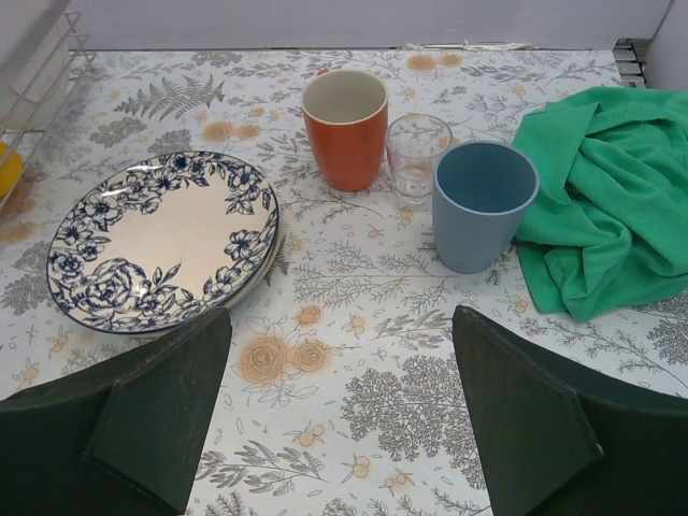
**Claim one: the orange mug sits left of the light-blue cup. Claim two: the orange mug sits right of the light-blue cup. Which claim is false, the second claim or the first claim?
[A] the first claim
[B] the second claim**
B

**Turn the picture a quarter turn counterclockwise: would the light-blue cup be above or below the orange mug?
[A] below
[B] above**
B

